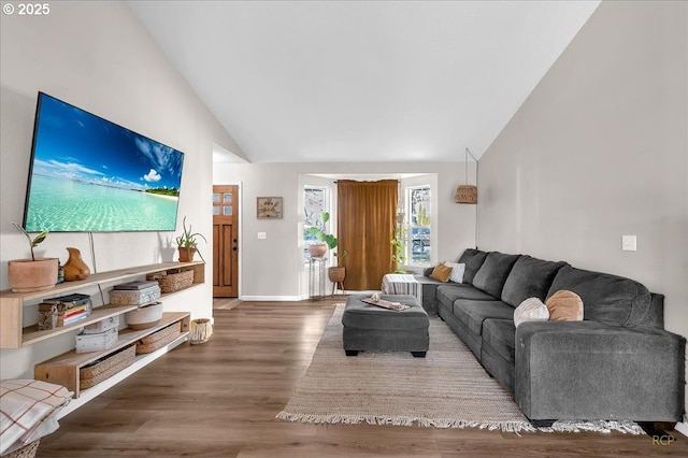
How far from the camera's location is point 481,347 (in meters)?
3.04

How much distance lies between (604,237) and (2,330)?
4164mm

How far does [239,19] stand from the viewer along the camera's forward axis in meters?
3.07

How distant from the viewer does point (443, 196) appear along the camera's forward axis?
18.7ft

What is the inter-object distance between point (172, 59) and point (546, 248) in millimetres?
4493

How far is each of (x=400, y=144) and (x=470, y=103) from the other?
4.00 ft

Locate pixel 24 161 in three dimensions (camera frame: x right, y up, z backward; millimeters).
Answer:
(-1957, 411, -2049)

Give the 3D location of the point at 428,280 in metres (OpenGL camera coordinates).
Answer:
(1.28, -0.78, -5.09)

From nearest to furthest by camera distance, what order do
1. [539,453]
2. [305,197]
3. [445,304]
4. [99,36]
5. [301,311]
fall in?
[539,453], [99,36], [445,304], [301,311], [305,197]

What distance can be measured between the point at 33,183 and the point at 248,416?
1989 mm

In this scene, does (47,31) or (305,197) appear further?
(305,197)

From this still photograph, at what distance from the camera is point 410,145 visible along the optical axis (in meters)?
5.18

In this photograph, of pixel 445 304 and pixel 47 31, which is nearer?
pixel 47 31

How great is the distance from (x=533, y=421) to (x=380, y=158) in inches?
168

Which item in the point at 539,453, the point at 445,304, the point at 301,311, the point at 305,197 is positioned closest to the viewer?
the point at 539,453

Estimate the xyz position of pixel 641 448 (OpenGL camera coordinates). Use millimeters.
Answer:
(1749, -1293, -1970)

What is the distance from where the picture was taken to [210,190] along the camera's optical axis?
14.1 ft

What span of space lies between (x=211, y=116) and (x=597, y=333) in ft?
14.9

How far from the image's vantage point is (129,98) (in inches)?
115

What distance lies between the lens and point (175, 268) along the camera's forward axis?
327 centimetres

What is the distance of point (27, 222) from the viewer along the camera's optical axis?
79.0 inches

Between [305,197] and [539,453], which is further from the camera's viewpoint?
[305,197]

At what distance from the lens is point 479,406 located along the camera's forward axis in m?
2.39
